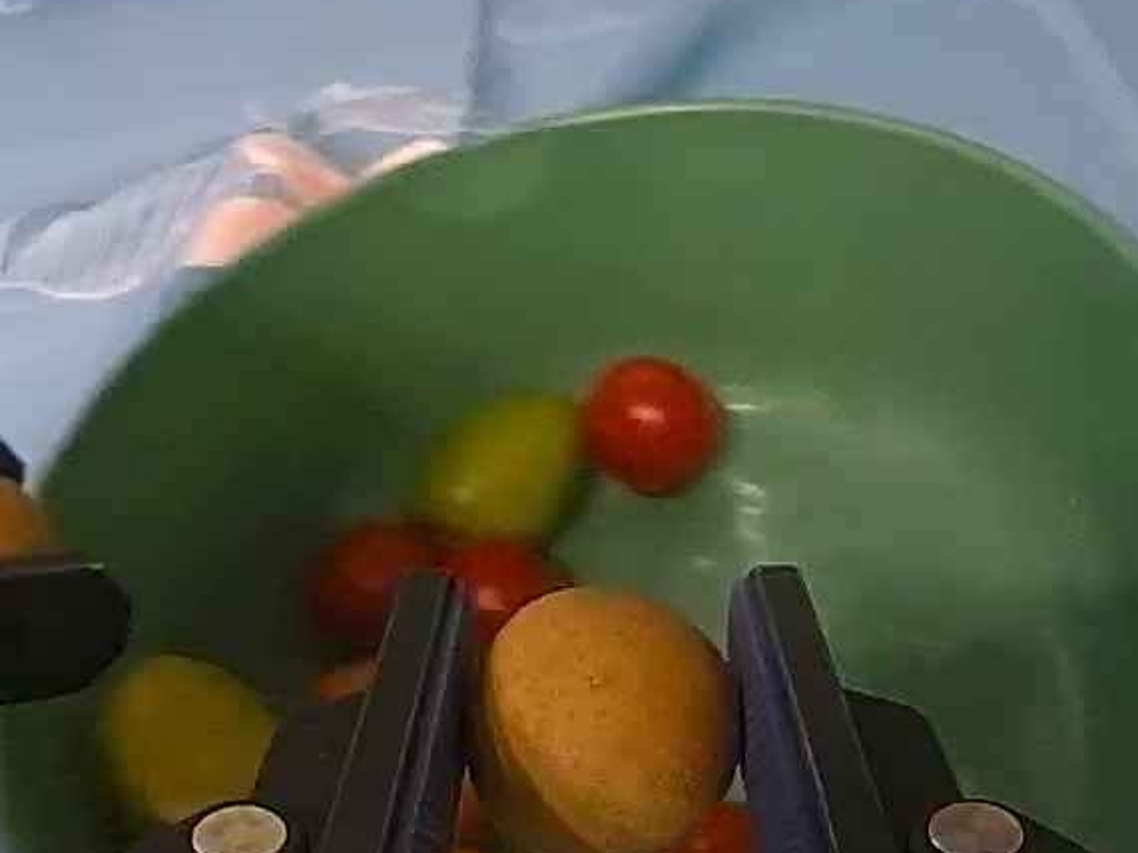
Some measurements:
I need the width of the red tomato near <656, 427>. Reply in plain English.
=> About 3.0 cm across.
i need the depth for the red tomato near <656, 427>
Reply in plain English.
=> Around 26.1 cm.
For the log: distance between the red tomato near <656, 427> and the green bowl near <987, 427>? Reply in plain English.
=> Approximately 7.0 cm.
